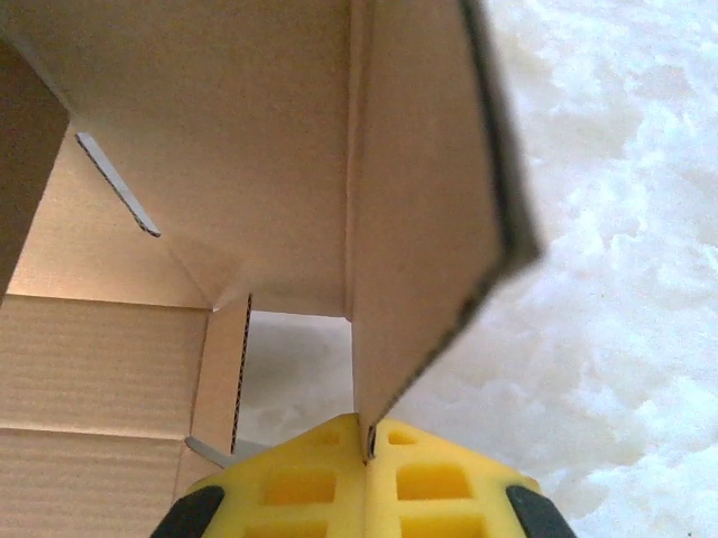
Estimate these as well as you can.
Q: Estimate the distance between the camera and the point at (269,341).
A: 178 mm
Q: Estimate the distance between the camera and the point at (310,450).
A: 75 mm
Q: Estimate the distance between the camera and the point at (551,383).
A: 184 mm
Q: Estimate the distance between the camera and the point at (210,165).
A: 98 mm
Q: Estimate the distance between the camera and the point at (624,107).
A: 234 mm
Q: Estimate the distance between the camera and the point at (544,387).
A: 183 mm
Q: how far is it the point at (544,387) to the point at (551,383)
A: 3 mm
